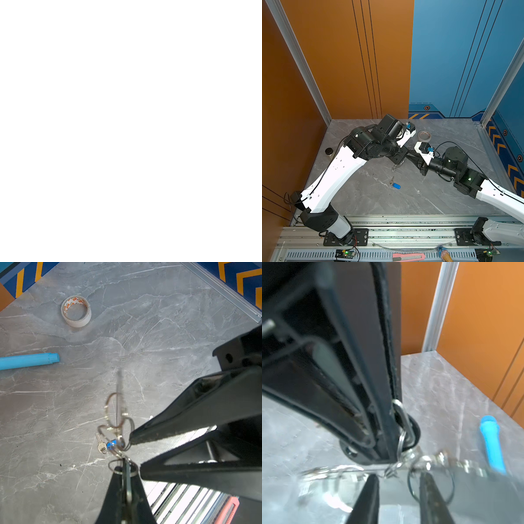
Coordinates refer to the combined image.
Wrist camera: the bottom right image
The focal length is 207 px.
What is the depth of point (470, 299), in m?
0.72
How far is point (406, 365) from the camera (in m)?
0.79
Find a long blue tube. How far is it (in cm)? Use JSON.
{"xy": [492, 443], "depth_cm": 50.5}
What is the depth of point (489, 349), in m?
0.68
